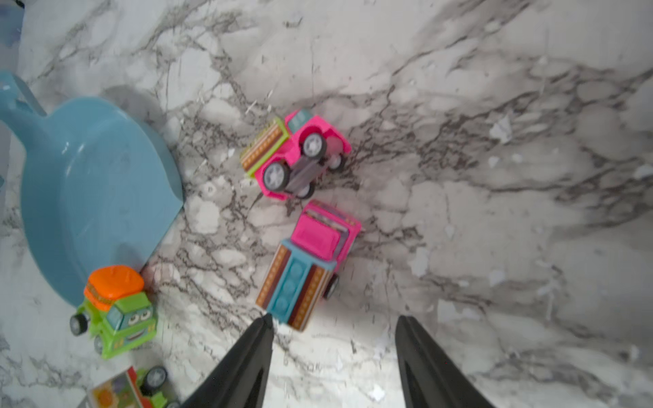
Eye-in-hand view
Q: Shift needed to aim at the pink-and-blue truck seen at (302, 278), excluding any forward motion, in centimetres? No need to be exact. Format: JSON Positive means left and down.
A: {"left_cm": 1, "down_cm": -2}
Q: Need to align with the pink truck seen at (300, 148): what's my horizontal and vertical correction, in centimetres? No need to be exact. Format: JSON Count left and down as positive.
A: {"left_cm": 1, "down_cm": -6}
Q: how much further does the gripper need to advance to be level with the pink truck seen at (300, 148)
In centimetres, please. No need to be exact. Format: JSON
A: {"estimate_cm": 4}
Q: Is the gripper going to be short of the pink-and-blue truck seen at (302, 278) even after moving 2cm in the direction it points? Format: JSON
A: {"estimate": false}
